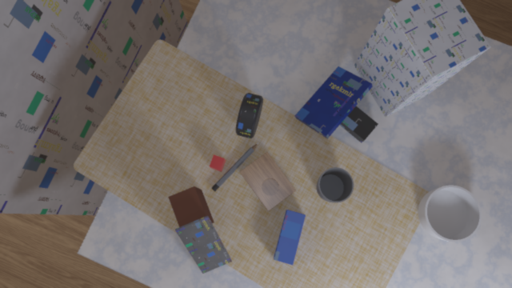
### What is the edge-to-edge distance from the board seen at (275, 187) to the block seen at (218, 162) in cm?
3.4

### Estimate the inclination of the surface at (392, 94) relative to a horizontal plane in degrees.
90

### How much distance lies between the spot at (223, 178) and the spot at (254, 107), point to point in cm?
15.7

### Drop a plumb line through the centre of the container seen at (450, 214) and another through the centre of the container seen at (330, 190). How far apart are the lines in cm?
22.3

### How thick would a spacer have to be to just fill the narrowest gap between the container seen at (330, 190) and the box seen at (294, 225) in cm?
4.4

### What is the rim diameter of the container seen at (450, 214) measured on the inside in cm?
9.6

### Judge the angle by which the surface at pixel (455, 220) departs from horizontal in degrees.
0

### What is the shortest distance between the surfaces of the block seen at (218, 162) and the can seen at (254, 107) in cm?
5.1

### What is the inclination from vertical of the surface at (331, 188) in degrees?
90

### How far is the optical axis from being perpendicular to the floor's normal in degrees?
80

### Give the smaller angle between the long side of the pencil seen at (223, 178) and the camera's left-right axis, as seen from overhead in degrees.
46

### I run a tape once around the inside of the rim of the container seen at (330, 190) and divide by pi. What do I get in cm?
5.9

